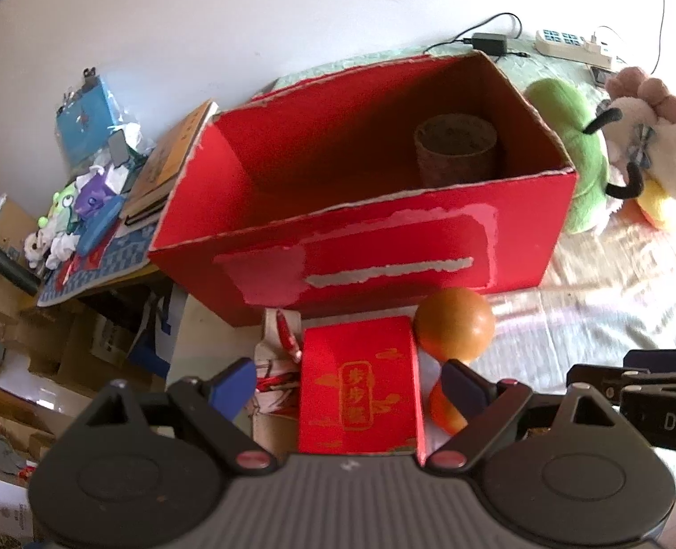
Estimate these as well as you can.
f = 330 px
Give the 3D distance separating the spot at 82,176 and the spot at 235,352. Report lengths in cm. Leave out the unit. -> 72.6
Give the 3D distance separating the spot at 231,437 and the spot at 177,136. Report lengths in cm. Leave out the unit. -> 63.3
Give the 3D distance separating the spot at 563,250 and the spot at 428,446. Report lengths in cm. Leave out the unit. -> 20.5
What depth would a depth sensor at the camera report for the spot at 428,446 (cm)? Leave out the unit. -> 20.4
